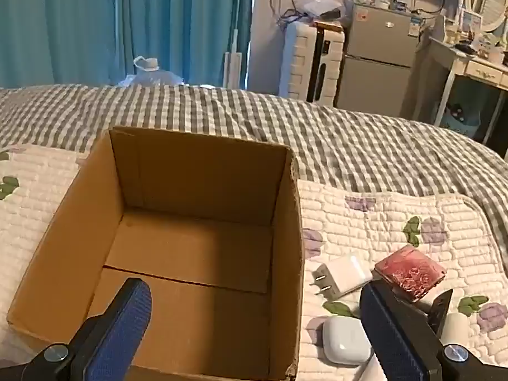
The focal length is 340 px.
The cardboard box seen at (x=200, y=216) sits 38.3 centimetres from the camera.
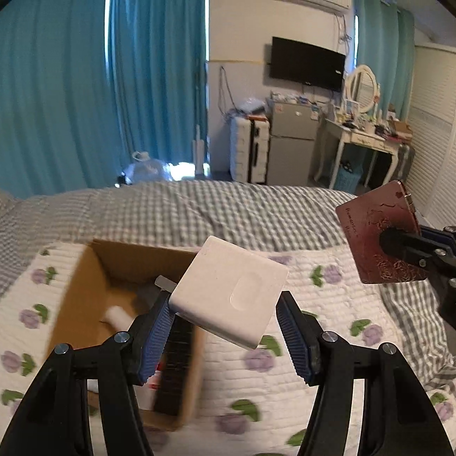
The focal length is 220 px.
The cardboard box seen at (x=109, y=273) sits 33.7 centimetres from the camera.
